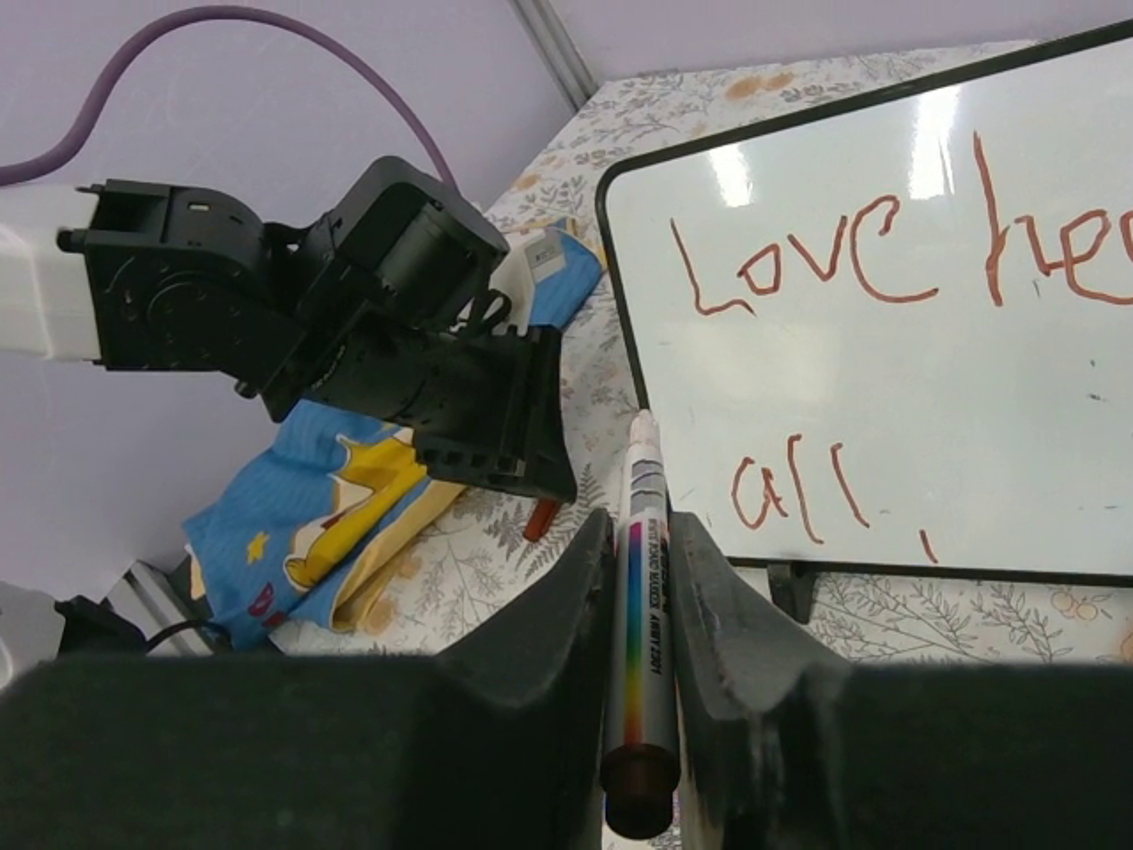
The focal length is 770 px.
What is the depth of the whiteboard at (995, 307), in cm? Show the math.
True span ≈ 20.5 cm
Edge pixels: (995, 61), (995, 572)
Span in the image = 572 - 61 = 511 px
Depth = focal length × true span / span in the image = 770 × 20.5 / 511 = 30.9 cm
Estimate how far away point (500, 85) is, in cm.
88.7
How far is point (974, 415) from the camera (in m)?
0.316
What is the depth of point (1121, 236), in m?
0.270
